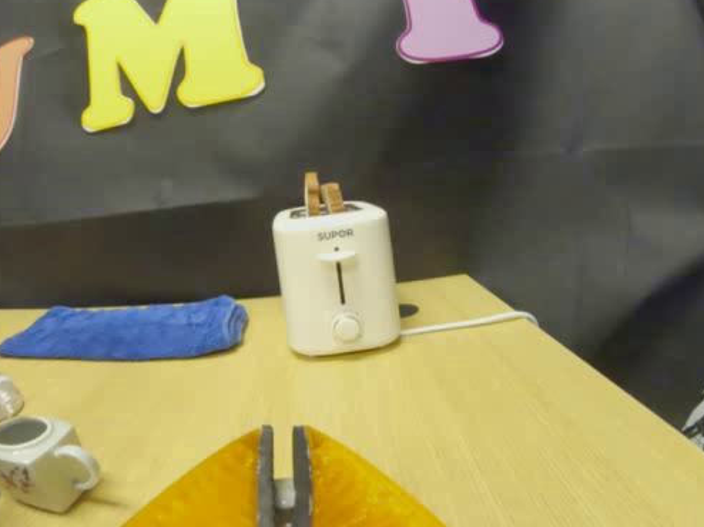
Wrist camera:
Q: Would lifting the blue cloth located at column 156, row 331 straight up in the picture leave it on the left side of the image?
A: yes
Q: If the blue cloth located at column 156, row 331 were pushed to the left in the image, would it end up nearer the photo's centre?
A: no
